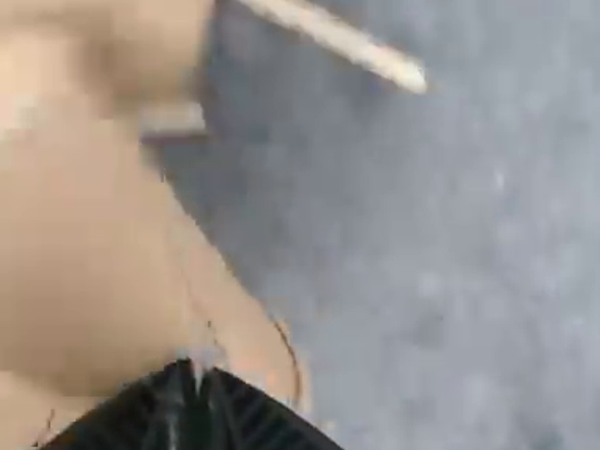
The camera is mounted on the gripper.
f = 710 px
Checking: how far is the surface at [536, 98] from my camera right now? 24cm
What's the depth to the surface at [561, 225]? 25cm
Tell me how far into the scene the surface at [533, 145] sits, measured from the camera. 24cm
